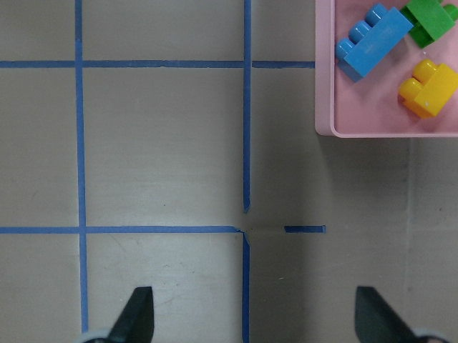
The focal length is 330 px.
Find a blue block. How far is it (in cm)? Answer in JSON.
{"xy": [374, 37], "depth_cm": 43.8}
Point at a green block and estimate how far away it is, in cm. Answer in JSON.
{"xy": [431, 19], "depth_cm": 43.7}
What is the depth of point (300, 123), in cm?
48.2
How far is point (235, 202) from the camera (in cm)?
48.8
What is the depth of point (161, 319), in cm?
49.7
